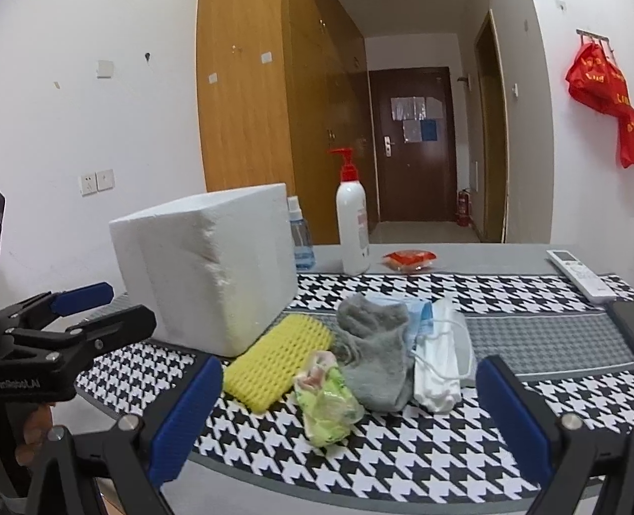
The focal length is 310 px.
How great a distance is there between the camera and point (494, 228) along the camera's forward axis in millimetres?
2521

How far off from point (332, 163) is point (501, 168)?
5.060 feet

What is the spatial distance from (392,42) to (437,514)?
4.34 metres

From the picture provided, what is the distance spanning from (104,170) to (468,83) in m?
3.49

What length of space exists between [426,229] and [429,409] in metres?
3.48

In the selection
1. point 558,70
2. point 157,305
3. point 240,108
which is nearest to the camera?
point 157,305

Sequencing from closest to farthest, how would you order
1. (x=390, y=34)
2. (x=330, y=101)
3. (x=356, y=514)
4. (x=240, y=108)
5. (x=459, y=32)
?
(x=356, y=514), (x=240, y=108), (x=330, y=101), (x=459, y=32), (x=390, y=34)

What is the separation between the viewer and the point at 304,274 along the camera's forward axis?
1.703 feet

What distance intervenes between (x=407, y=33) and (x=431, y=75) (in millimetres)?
693

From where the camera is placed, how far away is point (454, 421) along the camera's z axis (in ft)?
0.62

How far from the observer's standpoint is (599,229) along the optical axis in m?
0.98

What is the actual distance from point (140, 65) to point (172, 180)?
0.67 metres

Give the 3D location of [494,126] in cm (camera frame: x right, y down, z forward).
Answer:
(154.3, -119.5, 221.5)

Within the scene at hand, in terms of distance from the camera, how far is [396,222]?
394.0 cm

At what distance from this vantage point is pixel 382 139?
12.051 ft

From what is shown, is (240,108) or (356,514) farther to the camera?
(240,108)

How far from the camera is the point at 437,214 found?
3.75 metres

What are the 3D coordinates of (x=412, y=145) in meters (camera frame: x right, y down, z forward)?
(1.188, -1.434, 3.570)

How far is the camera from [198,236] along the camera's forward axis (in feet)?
0.87

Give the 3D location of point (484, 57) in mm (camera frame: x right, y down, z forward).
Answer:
(1428, -1821, 1989)

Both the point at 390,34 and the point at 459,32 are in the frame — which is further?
the point at 390,34

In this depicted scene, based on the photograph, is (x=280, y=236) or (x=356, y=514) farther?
(x=280, y=236)

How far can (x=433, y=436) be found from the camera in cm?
18.1
